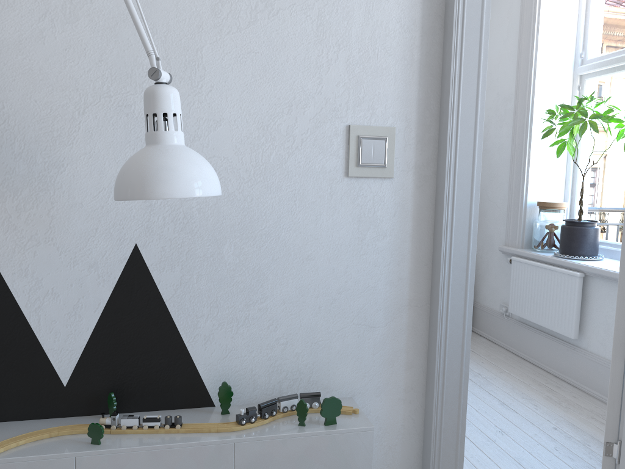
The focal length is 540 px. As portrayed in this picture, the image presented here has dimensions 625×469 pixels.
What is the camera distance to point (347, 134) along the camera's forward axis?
4.45 ft

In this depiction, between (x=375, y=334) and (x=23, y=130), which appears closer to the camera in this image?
(x=23, y=130)

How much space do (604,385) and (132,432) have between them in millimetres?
2763

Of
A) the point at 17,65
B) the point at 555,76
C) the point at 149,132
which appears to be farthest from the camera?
the point at 555,76

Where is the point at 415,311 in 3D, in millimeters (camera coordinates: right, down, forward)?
(276, 194, 1454)

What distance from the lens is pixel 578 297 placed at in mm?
3169

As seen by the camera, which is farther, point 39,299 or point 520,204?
point 520,204

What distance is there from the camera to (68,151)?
1212mm

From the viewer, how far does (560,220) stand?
11.8 ft

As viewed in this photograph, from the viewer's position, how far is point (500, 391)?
3.14 m

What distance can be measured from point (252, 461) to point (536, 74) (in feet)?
11.1

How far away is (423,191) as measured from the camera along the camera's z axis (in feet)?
4.66

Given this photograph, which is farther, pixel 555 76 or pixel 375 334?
pixel 555 76

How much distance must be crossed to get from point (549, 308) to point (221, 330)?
8.83 feet

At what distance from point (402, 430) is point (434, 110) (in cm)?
87

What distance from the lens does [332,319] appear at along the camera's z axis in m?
1.40

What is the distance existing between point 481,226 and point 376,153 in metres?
3.18

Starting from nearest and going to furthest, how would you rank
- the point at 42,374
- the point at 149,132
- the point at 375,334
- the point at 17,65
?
1. the point at 149,132
2. the point at 17,65
3. the point at 42,374
4. the point at 375,334

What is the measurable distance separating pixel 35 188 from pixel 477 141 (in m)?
1.06

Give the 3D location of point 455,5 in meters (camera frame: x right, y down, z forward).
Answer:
(0.35, -0.57, 1.33)

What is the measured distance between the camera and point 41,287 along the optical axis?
48.5 inches

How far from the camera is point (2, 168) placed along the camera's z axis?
118 cm

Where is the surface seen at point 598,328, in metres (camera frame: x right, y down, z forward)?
(1.64, 0.51, 3.10)
